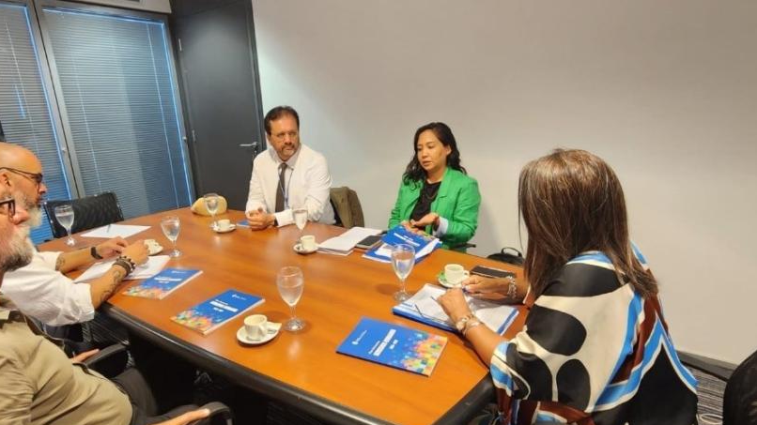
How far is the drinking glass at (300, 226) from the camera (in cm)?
200.4
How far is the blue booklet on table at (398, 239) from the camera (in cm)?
183.1
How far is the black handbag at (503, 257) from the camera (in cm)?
235.7
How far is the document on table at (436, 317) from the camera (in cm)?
128.7
